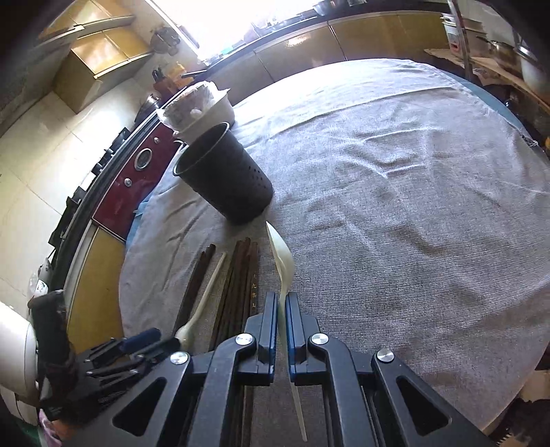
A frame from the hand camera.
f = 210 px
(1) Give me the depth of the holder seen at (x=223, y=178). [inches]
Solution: 8.1 in
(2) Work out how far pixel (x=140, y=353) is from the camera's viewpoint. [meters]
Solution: 0.146 m
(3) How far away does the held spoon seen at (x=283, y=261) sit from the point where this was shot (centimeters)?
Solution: 12.9 cm
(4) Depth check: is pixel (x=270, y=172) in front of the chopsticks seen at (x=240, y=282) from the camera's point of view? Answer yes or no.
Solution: No
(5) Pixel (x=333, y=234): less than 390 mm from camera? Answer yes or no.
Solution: Yes
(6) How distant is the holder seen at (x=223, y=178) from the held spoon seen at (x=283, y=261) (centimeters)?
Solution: 12.4 cm
